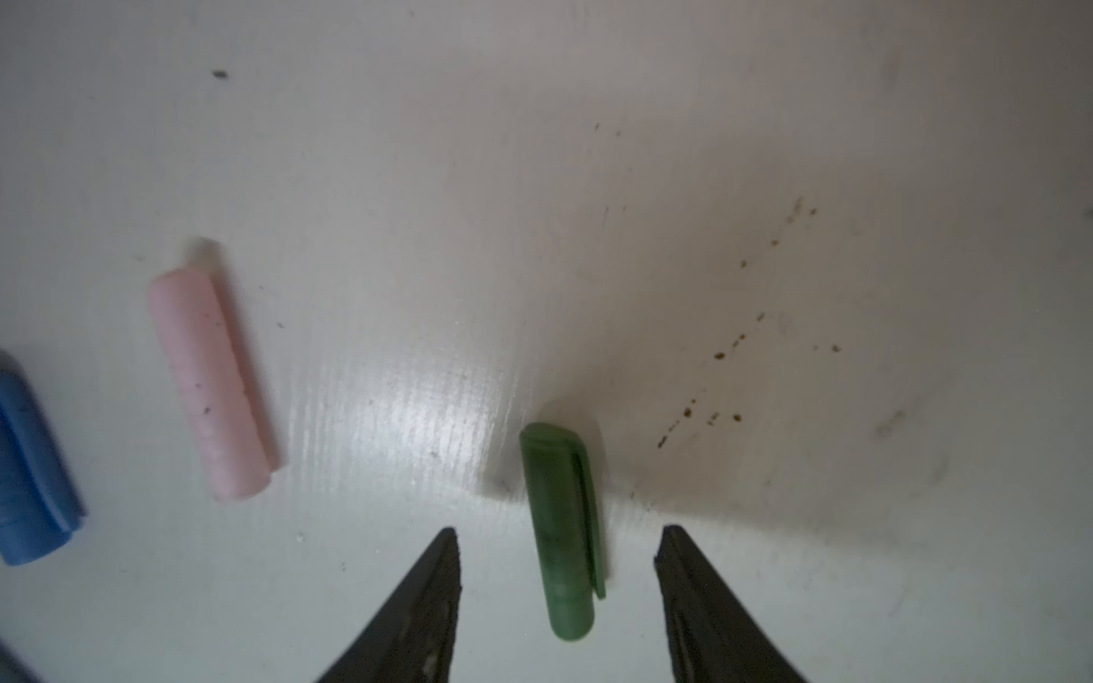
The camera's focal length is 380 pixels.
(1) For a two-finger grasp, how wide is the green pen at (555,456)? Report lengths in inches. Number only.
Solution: 0.7
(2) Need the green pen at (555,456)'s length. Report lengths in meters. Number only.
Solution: 0.058
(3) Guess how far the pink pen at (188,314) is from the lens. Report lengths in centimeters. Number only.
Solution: 8.9
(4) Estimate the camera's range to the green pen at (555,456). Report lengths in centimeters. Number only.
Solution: 9.4
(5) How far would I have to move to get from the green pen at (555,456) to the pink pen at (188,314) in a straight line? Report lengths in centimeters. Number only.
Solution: 9.2
